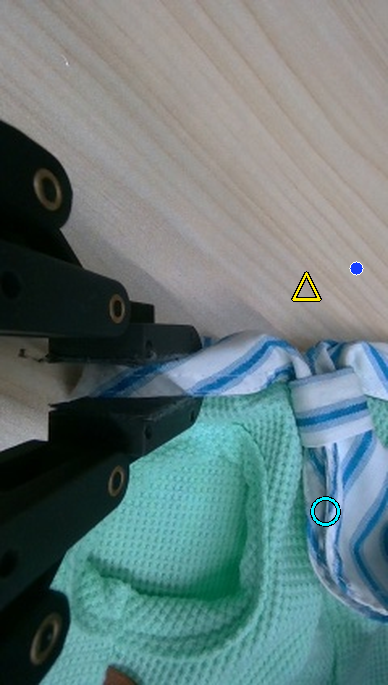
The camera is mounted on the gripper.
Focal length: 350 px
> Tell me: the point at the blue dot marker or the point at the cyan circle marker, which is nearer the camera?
point at the cyan circle marker
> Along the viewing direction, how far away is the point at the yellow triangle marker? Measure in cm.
13.6
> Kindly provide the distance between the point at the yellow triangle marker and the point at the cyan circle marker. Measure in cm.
7.9
